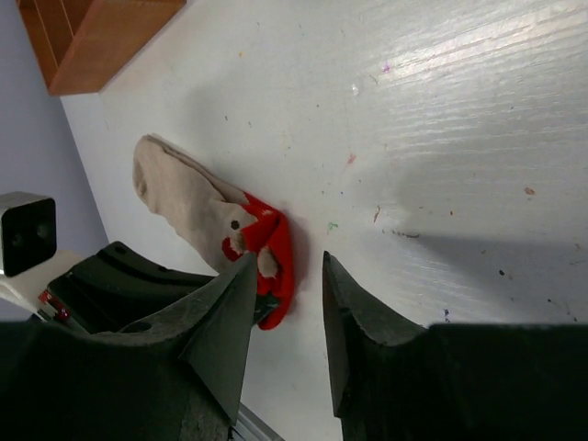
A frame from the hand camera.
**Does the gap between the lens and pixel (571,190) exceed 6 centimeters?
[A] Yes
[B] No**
A

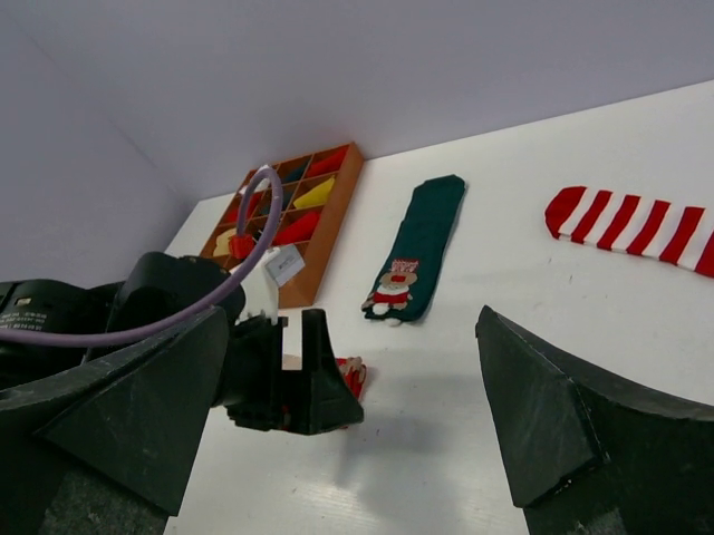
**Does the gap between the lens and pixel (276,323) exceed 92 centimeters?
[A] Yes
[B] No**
B

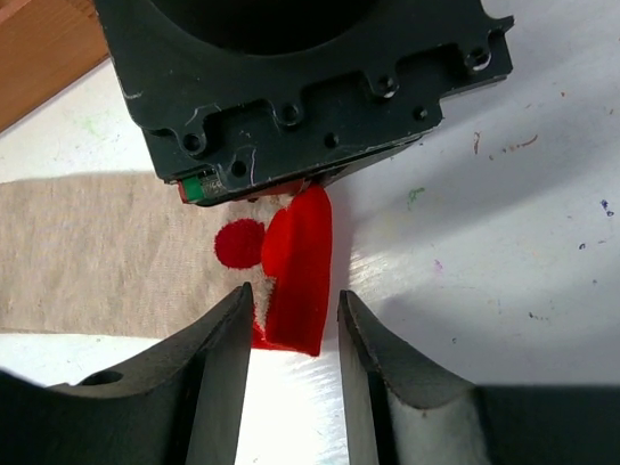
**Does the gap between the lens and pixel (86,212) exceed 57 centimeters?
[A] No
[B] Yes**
A

